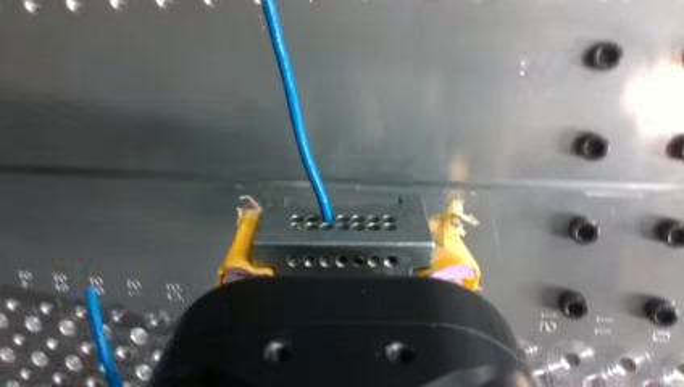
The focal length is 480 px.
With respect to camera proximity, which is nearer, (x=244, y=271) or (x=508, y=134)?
(x=244, y=271)

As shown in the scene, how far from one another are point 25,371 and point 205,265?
13.0cm

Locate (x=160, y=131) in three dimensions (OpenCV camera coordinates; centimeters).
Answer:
(-7.5, -2.8, 20.3)

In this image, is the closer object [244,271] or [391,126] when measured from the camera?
[244,271]

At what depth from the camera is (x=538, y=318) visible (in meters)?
0.189

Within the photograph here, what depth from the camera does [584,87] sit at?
165 millimetres

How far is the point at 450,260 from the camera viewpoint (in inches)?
4.62

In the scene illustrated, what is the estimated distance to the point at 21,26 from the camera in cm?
20.3

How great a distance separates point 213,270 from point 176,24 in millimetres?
104

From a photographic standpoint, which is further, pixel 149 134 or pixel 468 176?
pixel 149 134

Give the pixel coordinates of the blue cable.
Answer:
[294,105]

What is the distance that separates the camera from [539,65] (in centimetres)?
16.6

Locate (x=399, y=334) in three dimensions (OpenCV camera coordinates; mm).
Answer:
(9, 20, 73)

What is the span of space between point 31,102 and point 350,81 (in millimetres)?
142

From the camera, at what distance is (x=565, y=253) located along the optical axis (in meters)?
0.180

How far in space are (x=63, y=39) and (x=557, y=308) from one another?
0.742 feet

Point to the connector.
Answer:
[344, 234]

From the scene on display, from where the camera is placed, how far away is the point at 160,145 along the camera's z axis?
0.205 m

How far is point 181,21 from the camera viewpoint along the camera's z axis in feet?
0.619
